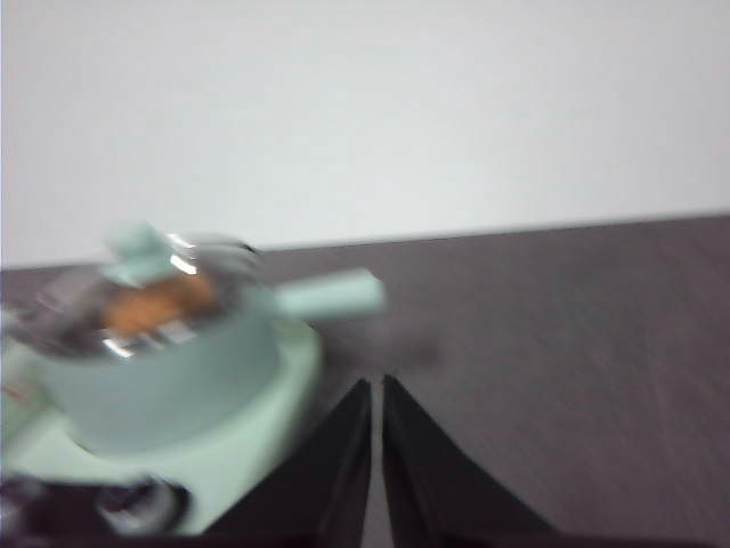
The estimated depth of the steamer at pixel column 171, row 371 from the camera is 0.31 metres.
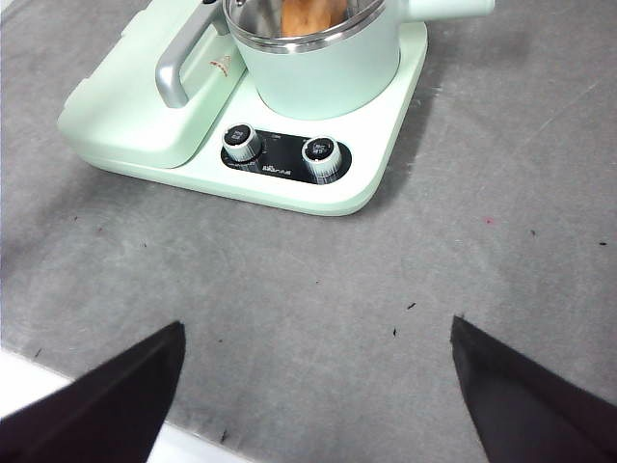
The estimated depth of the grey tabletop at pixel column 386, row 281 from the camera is 0.39 metres.
